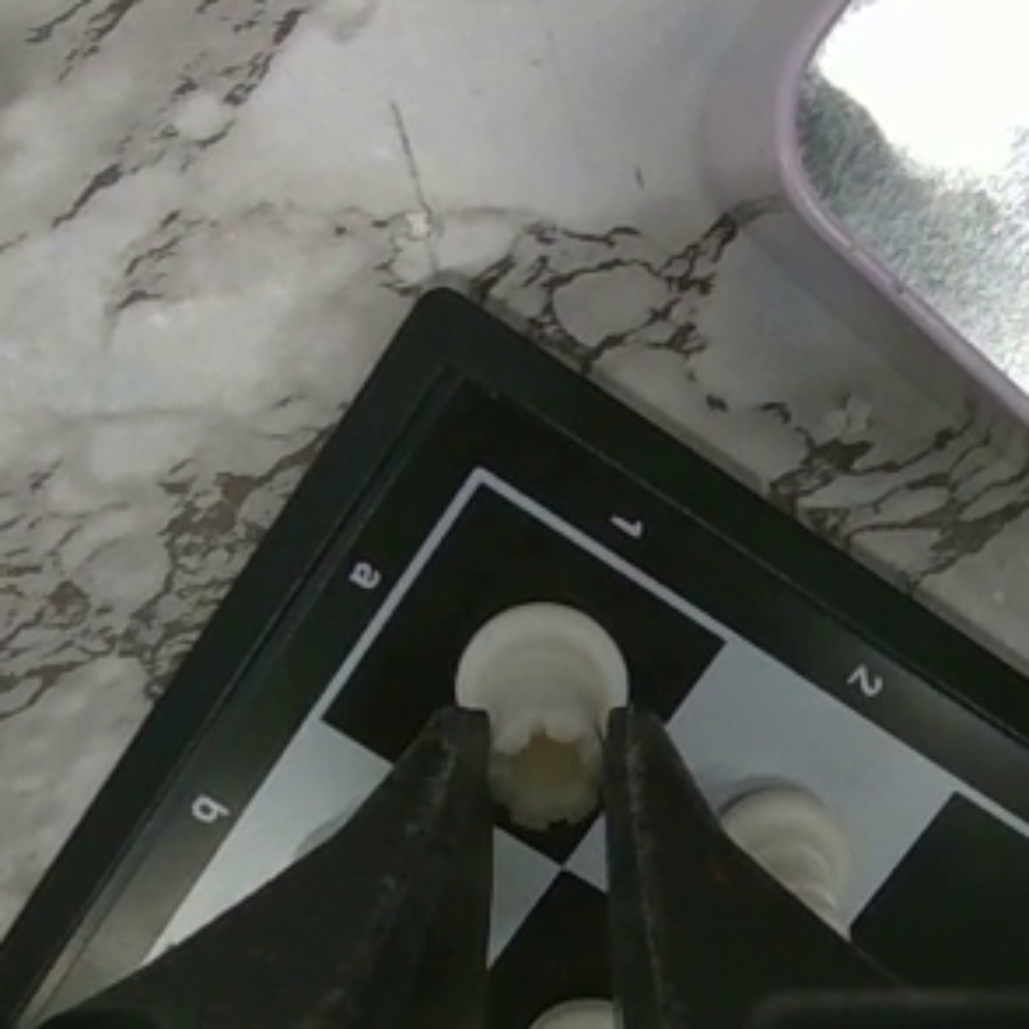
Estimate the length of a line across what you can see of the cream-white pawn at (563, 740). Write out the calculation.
Real span ≈ 2.3 cm
Edge pixels: (513, 609), (591, 811)
Apparent span = √((591 - 513)² + (811 - 609)²) = 217 px
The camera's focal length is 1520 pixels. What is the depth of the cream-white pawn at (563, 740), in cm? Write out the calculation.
Distance from the camera = focal length · real span / apparent span = 1520 · 2.3 / 217 = 16.1 cm
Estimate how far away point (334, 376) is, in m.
0.17
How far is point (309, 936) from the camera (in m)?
0.09
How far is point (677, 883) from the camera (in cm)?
9.7
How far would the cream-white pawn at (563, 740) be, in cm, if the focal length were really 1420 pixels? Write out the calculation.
Distance from the camera = focal length · real span / apparent span = 1420 · 2.3 / 217 = 15.1 cm
